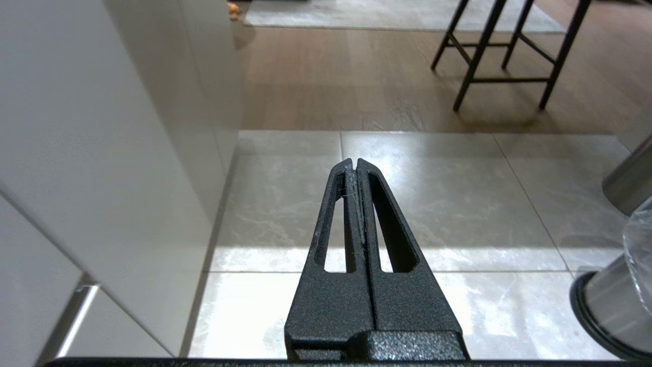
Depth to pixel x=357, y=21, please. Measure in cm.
215.1 centimetres.

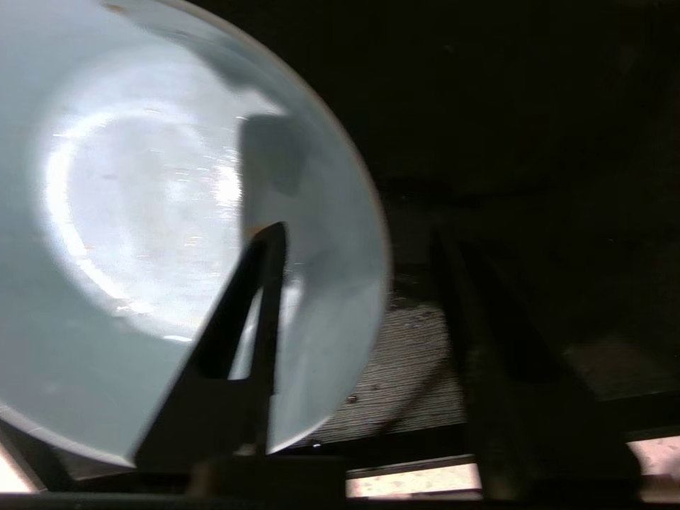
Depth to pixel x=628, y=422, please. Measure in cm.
17.0 centimetres.

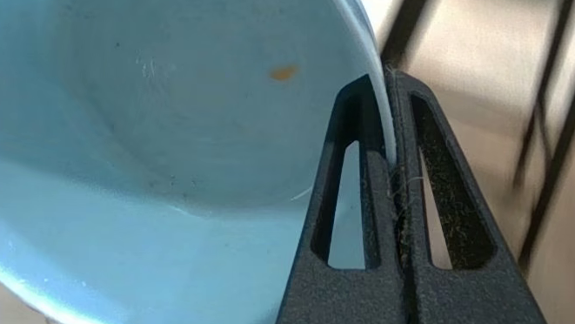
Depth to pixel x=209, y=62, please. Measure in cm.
16.6 centimetres.

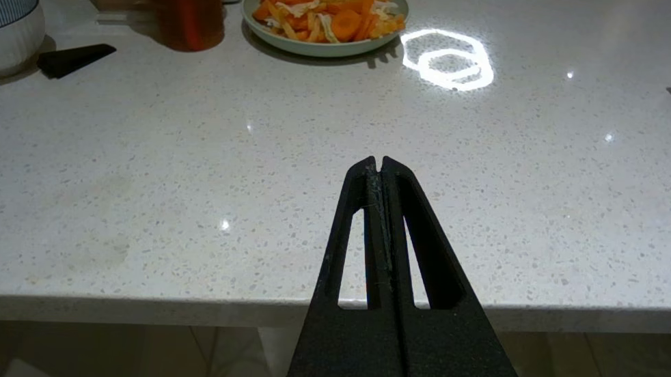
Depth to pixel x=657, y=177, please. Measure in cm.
37.3 centimetres.

